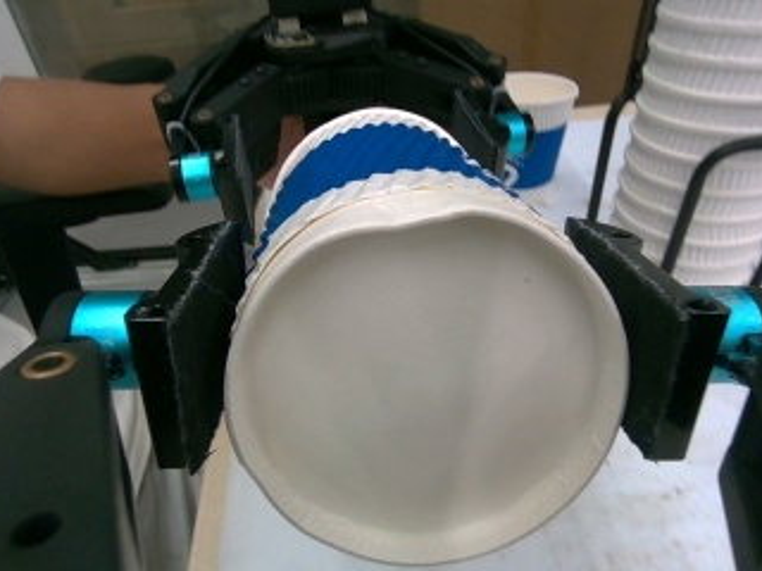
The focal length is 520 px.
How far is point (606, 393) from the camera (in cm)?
7.8
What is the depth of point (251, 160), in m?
0.18
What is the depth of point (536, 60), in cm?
187.9
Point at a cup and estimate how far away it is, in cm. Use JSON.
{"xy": [541, 91], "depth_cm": 40.3}
